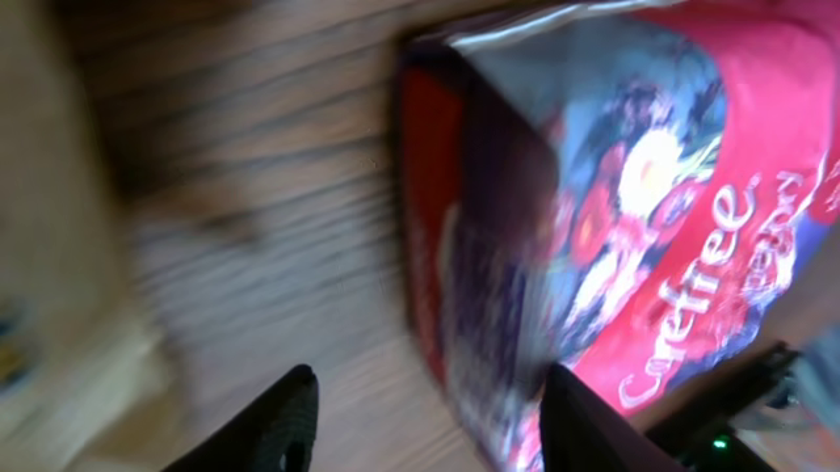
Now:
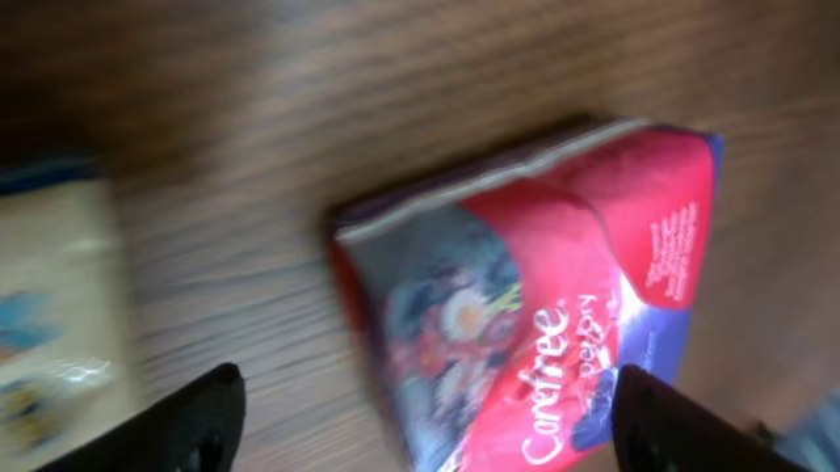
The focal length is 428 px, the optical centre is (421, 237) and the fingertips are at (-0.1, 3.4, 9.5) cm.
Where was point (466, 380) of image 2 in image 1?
[615, 280]
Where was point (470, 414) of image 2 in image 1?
[593, 334]
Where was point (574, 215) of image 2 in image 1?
[804, 45]
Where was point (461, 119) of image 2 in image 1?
out of view
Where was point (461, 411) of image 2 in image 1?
[588, 326]
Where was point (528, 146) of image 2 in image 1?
out of view
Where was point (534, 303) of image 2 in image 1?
[725, 175]
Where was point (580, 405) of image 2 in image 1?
[711, 339]
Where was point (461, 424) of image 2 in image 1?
[580, 345]
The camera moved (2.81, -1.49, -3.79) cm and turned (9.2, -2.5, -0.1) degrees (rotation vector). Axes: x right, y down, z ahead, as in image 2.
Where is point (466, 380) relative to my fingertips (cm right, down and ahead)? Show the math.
In image 1: (615, 280)
Lens distortion: small
Corrected for the turn = (615, 280) rotated by (-9.2, 2.5, 0.1) degrees = (644, 353)
Parallax in x = 644 − 466 = 178 px
Pixels from centre = 644 − 421 = 223 px
Depth = (focal length × move right − pixels from centre × move ahead) ÷ parallax = (428 × 2.81 − 223 × (-3.79)) ÷ 178 = (1202.68 − (-845.17)) ÷ 178 = 2047.85 ÷ 178 = 11.5 cm
Right of the camera = (x − centre x) × depth ÷ focal length = (466 − 421) × 11.5 ÷ 428 = 1.2 cm
Down from the camera = (y − centre y) × depth ÷ focal length = (380 − 237) × 11.5 ÷ 428 = 3.8 cm
From the fingertips = (right, down, depth) − fingertips = (1.2, 3.8, 11.5) − (-0.1, 3.4, 9.5) = (1.3, 0.4, 2.0) cm
Between the fingers? no
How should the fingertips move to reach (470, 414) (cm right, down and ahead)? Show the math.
In image 1: (593, 334)
Lens distortion: small
Corrected for the turn = (593, 334) rotated by (-9.2, 2.5, 0.1) degrees = (625, 413)
Parallax in x = 625 − 470 = 155 px
Pixels from centre = 625 − 421 = 204 px
Depth = (focal length × move right − pixels from centre × move ahead) ÷ parallax = (428 × 2.81 − 204 × (-3.79)) ÷ 155 = (1202.68 − (-773.16)) ÷ 155 = 1975.84 ÷ 155 = 12.7 cm
Right of the camera = (x − centre x) × depth ÷ focal length = (470 − 421) × 12.7 ÷ 428 = 1.5 cm
Down from the camera = (y − centre y) × depth ÷ focal length = (414 − 237) × 12.7 ÷ 428 = 5.3 cm
From the fingertips = (right, down, depth) − fingertips = (1.5, 5.3, 12.7) − (-0.1, 3.4, 9.5) = (1.6, 1.9, 3.2) cm
Between the fingers? no
